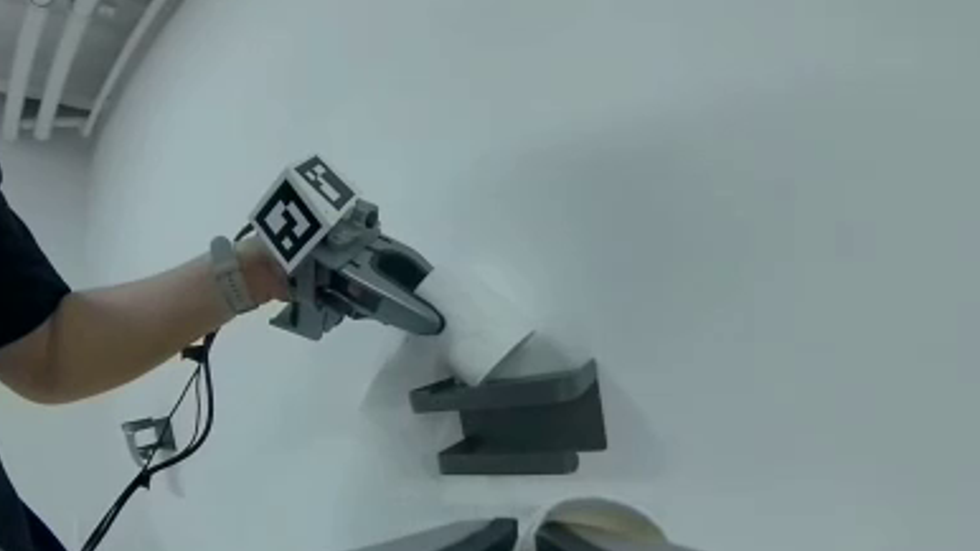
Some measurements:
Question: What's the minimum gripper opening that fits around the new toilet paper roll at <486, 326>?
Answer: 69 millimetres or so.

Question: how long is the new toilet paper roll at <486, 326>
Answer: Around 104 millimetres, longest side.

